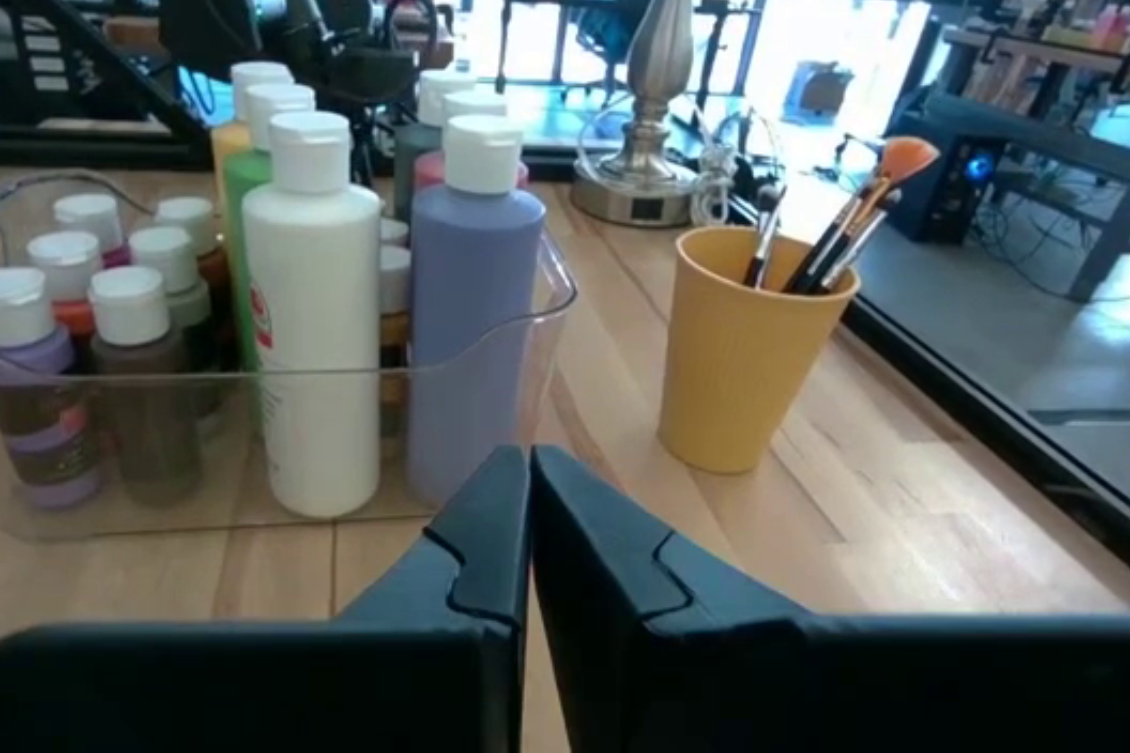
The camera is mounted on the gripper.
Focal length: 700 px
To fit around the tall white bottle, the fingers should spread 5 cm.
